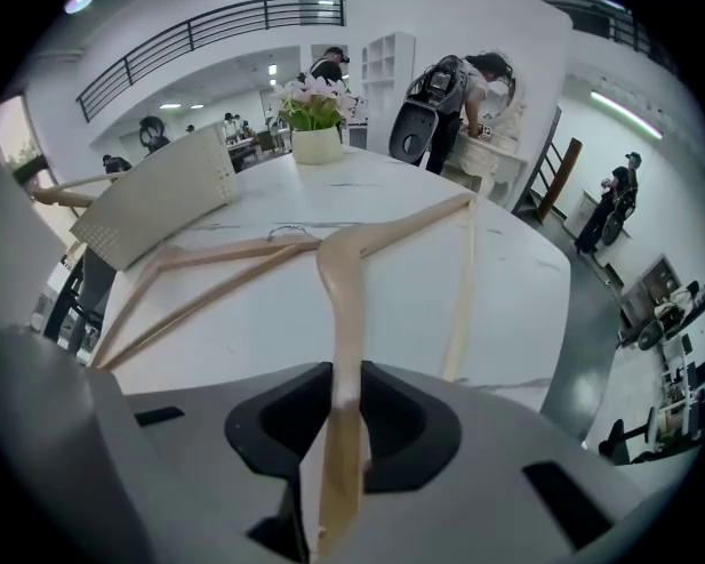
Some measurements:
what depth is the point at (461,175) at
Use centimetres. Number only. 130
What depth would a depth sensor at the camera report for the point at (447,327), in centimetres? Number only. 13
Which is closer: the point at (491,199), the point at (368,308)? point at (368,308)
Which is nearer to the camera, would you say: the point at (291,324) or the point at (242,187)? point at (291,324)
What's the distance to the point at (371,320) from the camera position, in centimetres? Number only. 14
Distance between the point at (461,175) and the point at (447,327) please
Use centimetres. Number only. 181
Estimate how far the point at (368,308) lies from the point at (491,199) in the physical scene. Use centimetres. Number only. 156
